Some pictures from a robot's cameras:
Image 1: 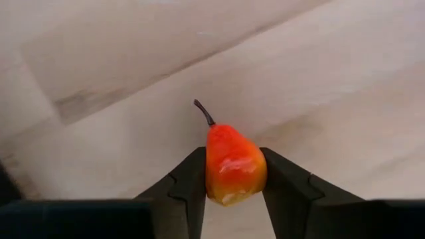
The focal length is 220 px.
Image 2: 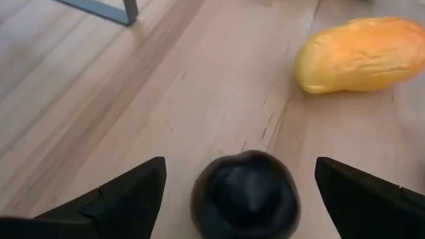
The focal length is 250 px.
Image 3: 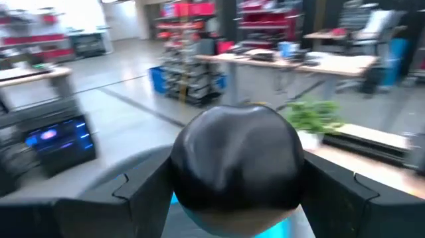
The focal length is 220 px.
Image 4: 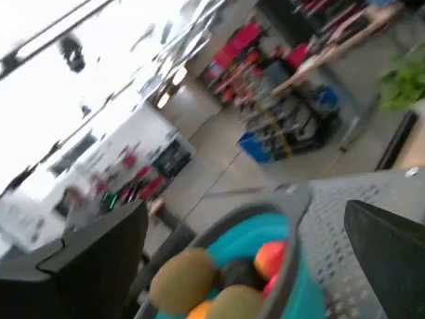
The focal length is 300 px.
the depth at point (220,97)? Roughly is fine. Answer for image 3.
348 cm
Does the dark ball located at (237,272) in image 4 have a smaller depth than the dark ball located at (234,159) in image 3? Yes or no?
No
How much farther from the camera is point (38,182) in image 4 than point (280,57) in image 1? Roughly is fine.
391 cm
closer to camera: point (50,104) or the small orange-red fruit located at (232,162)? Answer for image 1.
The small orange-red fruit located at (232,162)
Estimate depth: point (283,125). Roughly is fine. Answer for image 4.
328 cm
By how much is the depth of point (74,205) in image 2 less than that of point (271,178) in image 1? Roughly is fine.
2 cm
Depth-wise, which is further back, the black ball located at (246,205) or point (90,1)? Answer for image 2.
Point (90,1)
